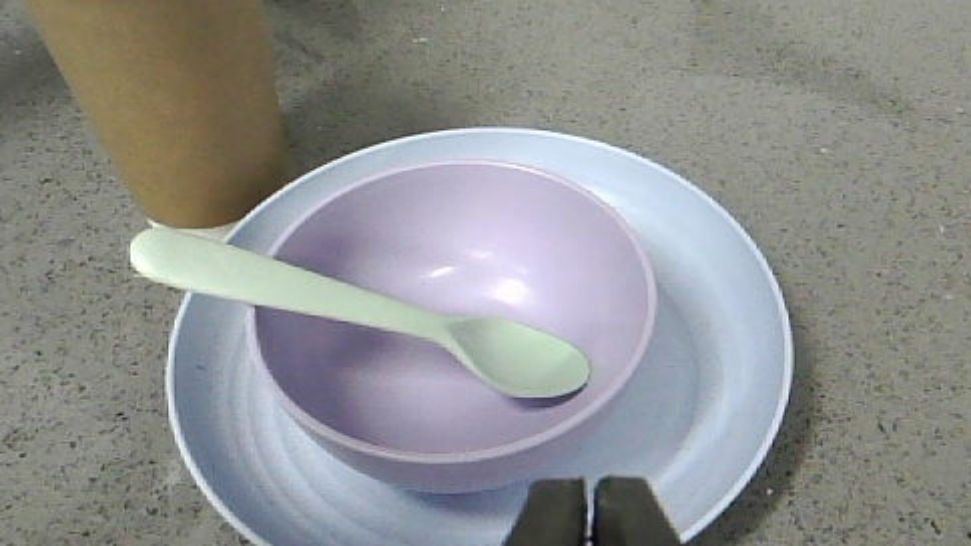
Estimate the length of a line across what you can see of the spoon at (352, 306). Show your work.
Actual size ~ 15.7 cm
Endpoints: (135, 237), (584, 381)
Size in pixels = sqrt((584 - 135)**2 + (381 - 237)**2) = 472 px
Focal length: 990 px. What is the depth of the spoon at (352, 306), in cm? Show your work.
Depth = focal length * actual size / size in pixels = 990 * 15.7 / 472 = 32.9 cm
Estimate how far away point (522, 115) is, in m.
0.50
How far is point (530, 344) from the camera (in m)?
0.37
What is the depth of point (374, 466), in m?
0.30
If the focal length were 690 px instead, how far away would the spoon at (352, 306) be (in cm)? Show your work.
Depth = focal length * actual size / size in pixels = 690 * 15.7 / 472 = 23.0 cm
